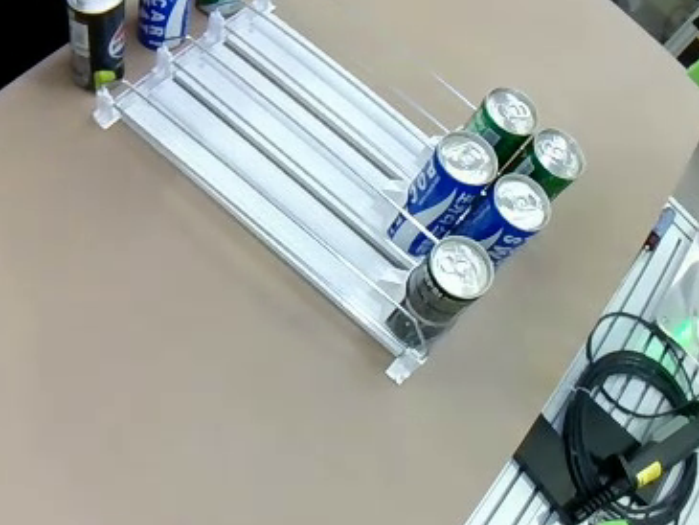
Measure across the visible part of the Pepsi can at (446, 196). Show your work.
Real size ≈ 4.7 cm
Opposite edges: (419, 175), (464, 211)
Size in the image = √((464 - 419)² + (211 - 175)²) = 58 px
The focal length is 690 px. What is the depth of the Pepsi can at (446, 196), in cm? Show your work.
Distance from the camera = focal length · real size / size in the image = 690 · 4.7 / 58 = 55.9 cm
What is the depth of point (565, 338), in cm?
67.7
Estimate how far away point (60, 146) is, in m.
0.59
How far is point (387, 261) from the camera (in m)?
0.64
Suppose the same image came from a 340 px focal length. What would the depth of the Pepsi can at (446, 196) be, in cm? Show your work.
Distance from the camera = focal length · real size / size in the image = 340 · 4.7 / 58 = 27.6 cm
